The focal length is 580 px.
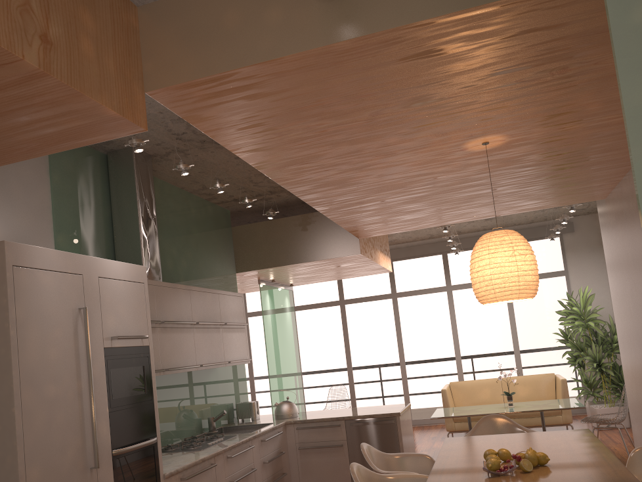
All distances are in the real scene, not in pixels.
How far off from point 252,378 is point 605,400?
20.9 feet

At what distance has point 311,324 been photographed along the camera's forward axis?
11.2 m

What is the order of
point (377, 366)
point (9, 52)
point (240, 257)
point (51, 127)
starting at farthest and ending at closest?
point (377, 366) → point (240, 257) → point (51, 127) → point (9, 52)

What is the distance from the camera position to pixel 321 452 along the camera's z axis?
5696mm

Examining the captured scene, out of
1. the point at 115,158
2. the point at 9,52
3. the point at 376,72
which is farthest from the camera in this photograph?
the point at 115,158

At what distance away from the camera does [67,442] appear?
9.57 feet

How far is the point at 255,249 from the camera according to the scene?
23.0 feet

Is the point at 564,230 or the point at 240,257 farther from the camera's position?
the point at 564,230

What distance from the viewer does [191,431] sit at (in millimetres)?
5403

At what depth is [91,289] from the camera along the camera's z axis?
333 cm

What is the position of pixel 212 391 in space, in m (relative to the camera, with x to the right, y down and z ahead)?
(-1.14, 1.57, 5.94)

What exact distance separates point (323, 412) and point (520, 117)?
405cm

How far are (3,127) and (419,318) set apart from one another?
9038mm

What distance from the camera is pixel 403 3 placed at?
233 centimetres

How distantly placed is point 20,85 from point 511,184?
392 centimetres

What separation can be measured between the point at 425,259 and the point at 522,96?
779cm

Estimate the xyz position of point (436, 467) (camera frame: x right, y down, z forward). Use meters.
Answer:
(0.69, 1.36, 3.37)

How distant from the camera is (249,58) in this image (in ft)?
8.17

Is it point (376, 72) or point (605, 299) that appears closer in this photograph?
point (376, 72)

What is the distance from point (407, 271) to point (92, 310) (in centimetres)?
811

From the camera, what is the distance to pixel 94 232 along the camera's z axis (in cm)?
458

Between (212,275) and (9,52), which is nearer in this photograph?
(9,52)

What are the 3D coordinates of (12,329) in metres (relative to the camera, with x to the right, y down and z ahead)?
(-1.47, 0.42, 2.73)
